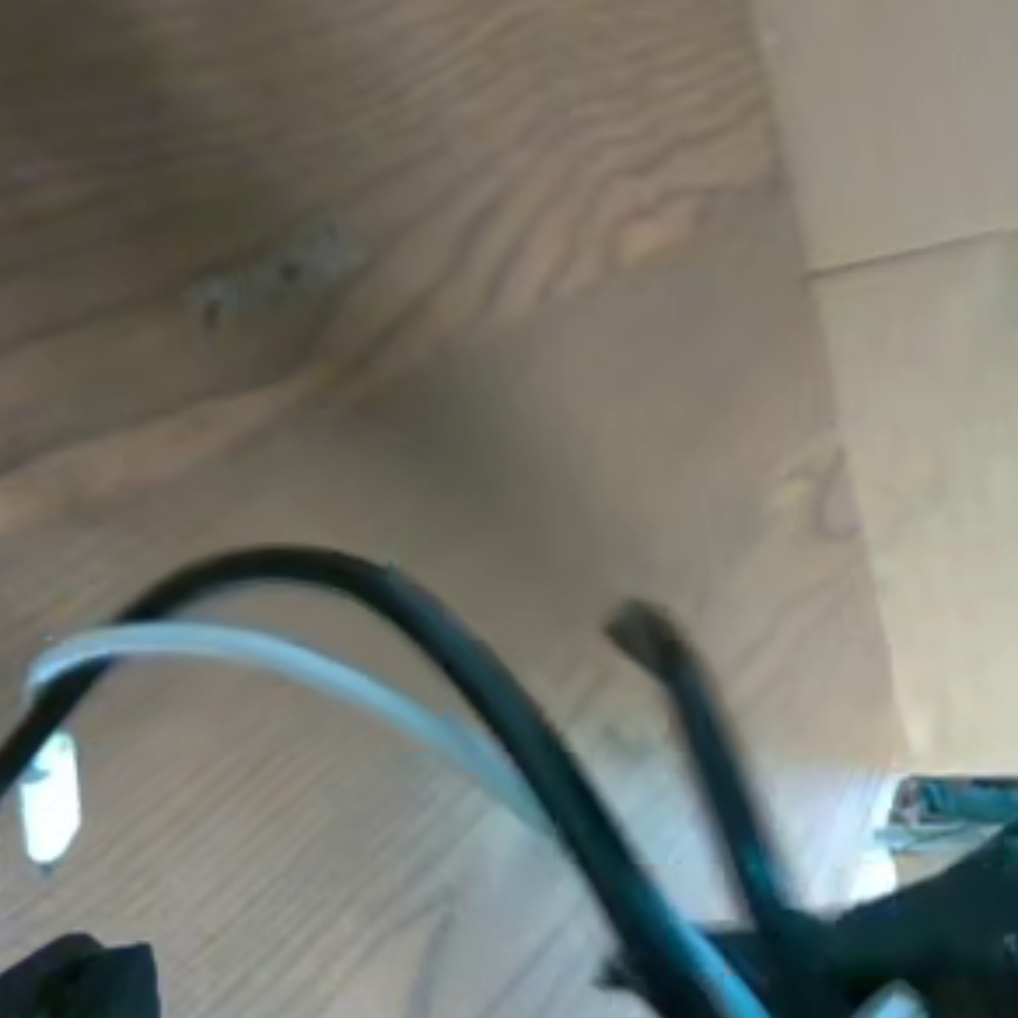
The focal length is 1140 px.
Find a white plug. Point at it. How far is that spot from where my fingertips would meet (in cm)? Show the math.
Where the fingertips would meet: pixel (552, 1001), depth ≈ 9.5 cm
White plug: pixel (54, 778), depth ≈ 28.1 cm
Forward = object depth - fingertip depth = 28.1 - 9.5 = 18.6 cm
Right of the fingertips ≈ -12.6 cm
Down from the fingertips ≈ 1.1 cm
Total distance = sqrt(forward^2 + right^2 + down^2) = sqrt(18.6^2 + (-12.6)^2 + 1.1^2) = 22.5 cm
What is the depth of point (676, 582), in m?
0.585
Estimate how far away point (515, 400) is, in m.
0.470
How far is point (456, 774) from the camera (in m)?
0.421
